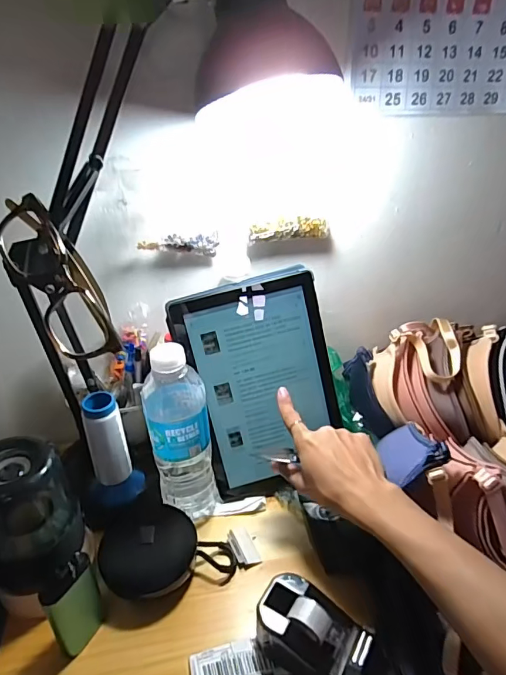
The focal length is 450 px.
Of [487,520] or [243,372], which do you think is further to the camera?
[243,372]

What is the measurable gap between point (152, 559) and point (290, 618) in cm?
13.6

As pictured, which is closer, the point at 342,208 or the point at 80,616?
the point at 80,616

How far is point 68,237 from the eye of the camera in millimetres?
392

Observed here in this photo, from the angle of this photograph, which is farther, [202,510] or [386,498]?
[202,510]

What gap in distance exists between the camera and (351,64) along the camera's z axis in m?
0.429

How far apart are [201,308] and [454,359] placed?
0.289 metres

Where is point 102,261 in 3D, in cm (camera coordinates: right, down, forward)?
(-16.8, -8.5, 50.1)

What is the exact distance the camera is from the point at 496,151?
20.17 inches

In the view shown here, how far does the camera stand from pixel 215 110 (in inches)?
17.42

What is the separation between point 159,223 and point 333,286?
0.227m

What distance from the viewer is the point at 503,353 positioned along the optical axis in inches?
19.84

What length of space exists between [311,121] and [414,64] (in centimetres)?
11.2

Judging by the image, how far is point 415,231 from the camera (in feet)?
1.811

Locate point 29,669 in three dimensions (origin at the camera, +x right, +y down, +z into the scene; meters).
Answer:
(-0.189, 0.281, 0.380)

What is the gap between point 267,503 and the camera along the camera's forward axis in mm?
520

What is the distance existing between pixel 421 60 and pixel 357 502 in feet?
1.389

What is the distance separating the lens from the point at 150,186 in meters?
0.466

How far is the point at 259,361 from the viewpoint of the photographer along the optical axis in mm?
494

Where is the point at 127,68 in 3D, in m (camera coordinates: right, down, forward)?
(-0.098, -0.209, 0.349)

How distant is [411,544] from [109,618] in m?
0.281
